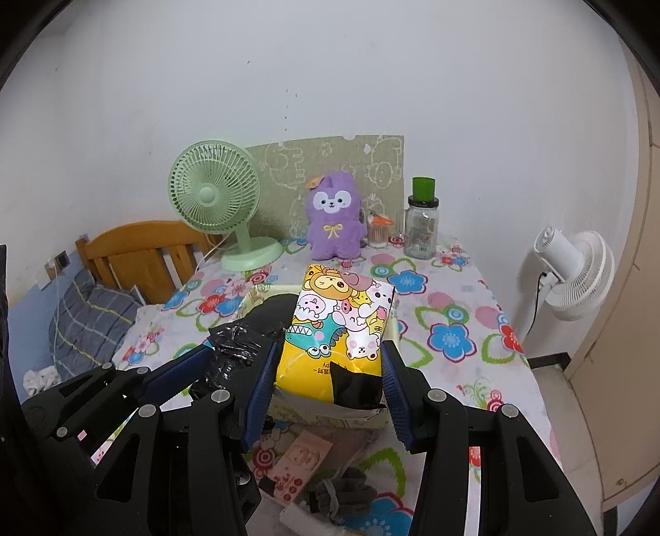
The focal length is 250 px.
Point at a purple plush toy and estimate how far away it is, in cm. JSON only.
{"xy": [335, 231], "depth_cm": 57.6}
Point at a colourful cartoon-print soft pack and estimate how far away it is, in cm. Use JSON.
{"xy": [342, 311], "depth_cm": 12.1}
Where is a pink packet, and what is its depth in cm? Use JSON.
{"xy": [285, 480], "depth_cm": 20.2}
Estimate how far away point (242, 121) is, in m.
0.57
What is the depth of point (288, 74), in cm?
48.6
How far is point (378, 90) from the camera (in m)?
0.49
